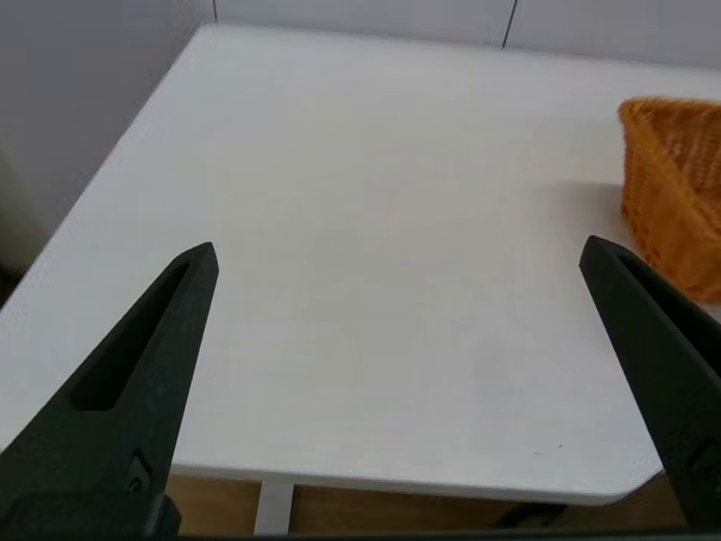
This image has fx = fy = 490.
1. I want to know how far the surface at (250,294) is from the camera. Roughly is fine.
It's about 35 centimeters away.
2. I want to know how far the surface at (536,274) is from the camera. Roughly is fine.
It's about 38 centimeters away.
3. I want to know how far the surface at (287,352) is from the camera. Roughly is fine.
It's about 32 centimeters away.
4. I want to know how far the surface at (480,476) is from the camera. Roughly is fine.
It's about 27 centimeters away.
5. I want to know how far the surface at (140,83) is from the camera. Roughly is fine.
It's about 74 centimeters away.
